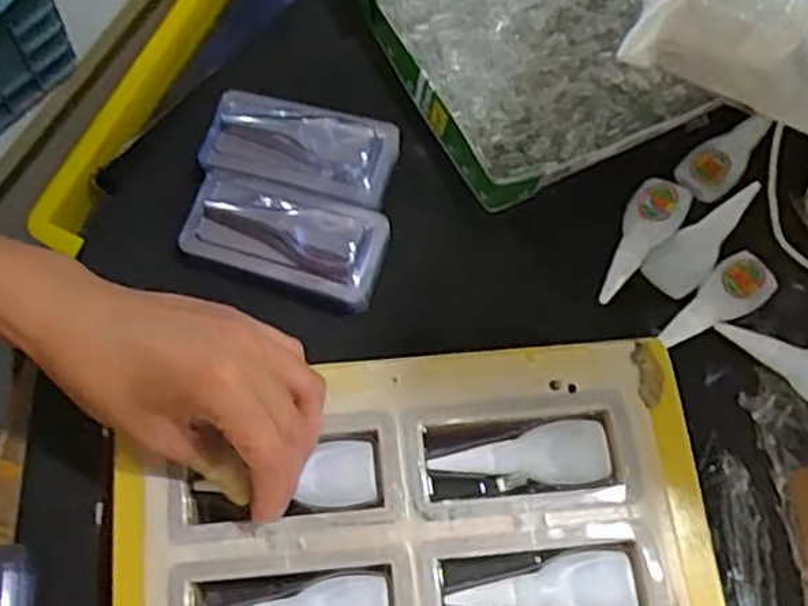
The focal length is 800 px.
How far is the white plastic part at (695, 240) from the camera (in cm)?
45.4
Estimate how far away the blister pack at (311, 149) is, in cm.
46.3
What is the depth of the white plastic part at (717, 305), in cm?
44.2
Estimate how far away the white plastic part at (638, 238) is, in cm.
45.3
